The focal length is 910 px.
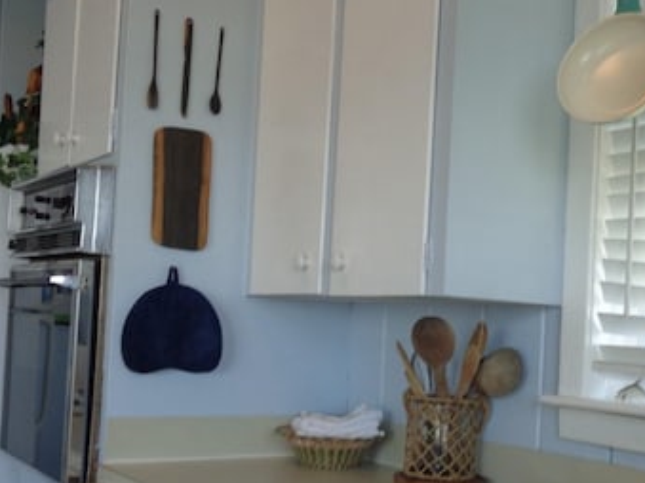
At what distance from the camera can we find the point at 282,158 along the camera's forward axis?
2.22 meters

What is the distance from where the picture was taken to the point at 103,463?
2173mm

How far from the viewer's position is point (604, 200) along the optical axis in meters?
1.76

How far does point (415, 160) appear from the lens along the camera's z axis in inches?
69.1

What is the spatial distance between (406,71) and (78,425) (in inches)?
44.9

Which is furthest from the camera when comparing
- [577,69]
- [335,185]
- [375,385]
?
[375,385]

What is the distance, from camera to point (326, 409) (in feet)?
8.11

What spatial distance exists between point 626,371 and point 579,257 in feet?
0.82

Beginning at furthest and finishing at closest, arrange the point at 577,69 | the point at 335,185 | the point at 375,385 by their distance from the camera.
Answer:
the point at 375,385 > the point at 335,185 > the point at 577,69

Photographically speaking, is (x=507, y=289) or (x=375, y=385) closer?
(x=507, y=289)

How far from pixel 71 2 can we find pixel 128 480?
4.42 ft

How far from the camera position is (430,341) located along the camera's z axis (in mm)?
1986

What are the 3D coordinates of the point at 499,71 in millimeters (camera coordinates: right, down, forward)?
(341, -327, 1753)

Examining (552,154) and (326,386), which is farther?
(326,386)

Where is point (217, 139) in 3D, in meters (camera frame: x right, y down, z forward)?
(-0.26, -0.25, 2.35)

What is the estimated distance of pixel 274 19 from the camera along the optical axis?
2316mm

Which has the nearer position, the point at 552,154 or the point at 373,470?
the point at 552,154

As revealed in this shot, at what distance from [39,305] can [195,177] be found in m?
0.57

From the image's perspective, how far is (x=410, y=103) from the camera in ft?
5.85

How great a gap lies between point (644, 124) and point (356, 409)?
1.02 meters

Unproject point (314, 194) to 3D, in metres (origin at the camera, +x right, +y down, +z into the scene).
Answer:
(-0.01, -0.10, 2.08)

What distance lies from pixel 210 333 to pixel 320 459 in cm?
41

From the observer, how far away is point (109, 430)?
2188 mm
